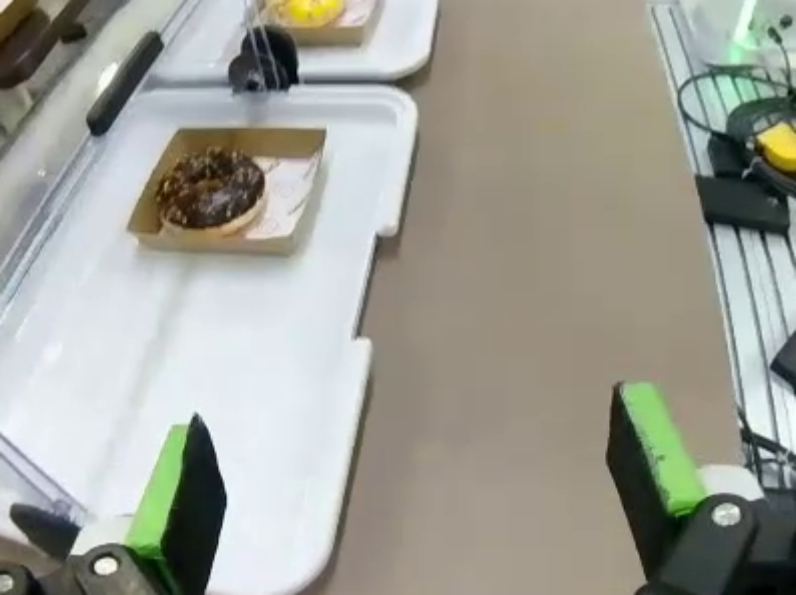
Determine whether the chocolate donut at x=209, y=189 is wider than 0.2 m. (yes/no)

No

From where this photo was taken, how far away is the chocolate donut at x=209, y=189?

About 0.583 m

